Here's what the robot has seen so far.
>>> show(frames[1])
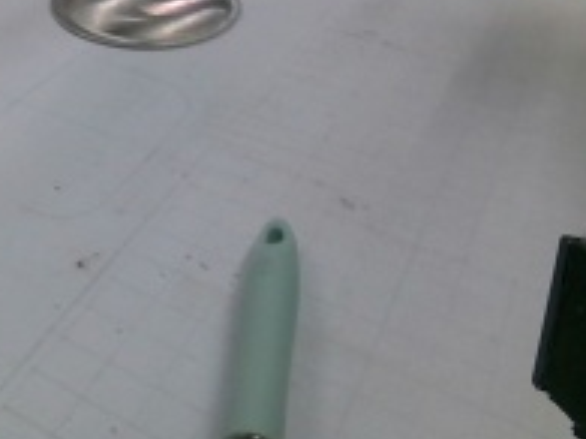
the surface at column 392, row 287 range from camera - 32.9 cm
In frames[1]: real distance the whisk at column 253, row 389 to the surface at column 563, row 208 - 22.9 cm
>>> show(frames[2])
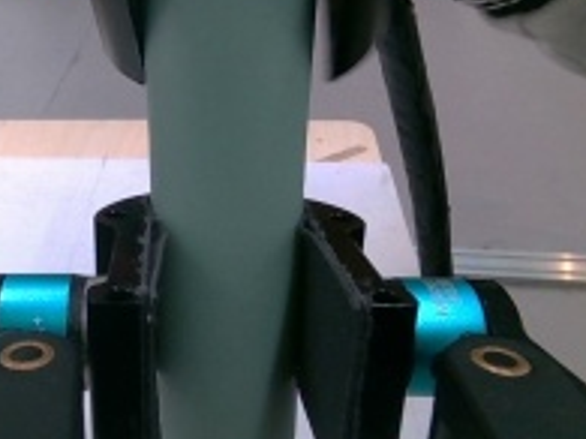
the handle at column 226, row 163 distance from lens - 8.5 cm
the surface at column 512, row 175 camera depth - 166.5 cm
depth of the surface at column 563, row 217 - 154.4 cm
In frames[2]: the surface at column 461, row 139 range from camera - 179.1 cm
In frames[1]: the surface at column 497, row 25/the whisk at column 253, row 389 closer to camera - The whisk at column 253, row 389
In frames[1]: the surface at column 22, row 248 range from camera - 30.4 cm
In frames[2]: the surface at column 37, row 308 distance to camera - 8.1 cm
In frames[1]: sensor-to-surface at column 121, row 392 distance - 25.9 cm
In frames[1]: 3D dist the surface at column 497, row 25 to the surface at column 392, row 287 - 31.4 cm
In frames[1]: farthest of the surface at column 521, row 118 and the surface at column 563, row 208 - The surface at column 521, row 118
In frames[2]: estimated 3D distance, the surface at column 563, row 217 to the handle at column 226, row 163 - 156.8 cm
